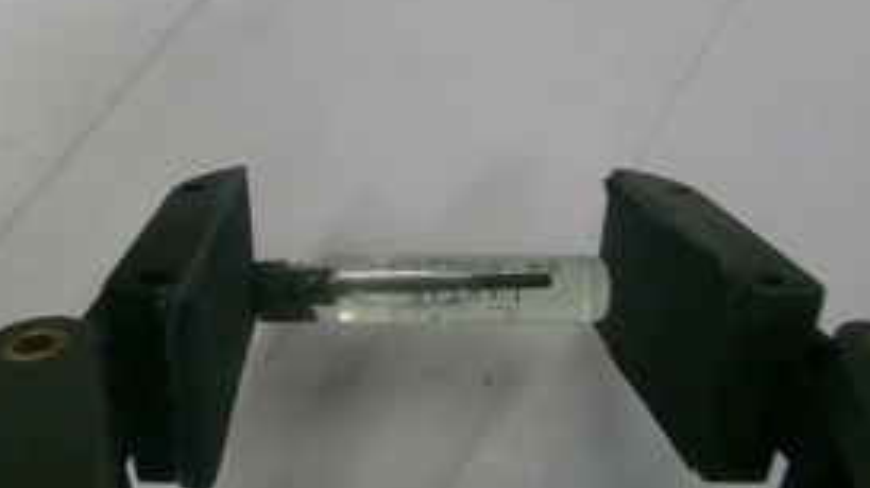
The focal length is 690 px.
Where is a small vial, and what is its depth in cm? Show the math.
Pixel: (403, 288)
Opposite edges: (329, 288), (610, 288)
Span in the image = 610 - 329 = 281 px
Physical span: about 3.9 cm
Distance = focal length * physical span / span in the image = 690 * 3.9 / 281 = 9.6 cm
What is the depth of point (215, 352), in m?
0.084
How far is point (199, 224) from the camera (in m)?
0.088
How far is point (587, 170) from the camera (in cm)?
13.3
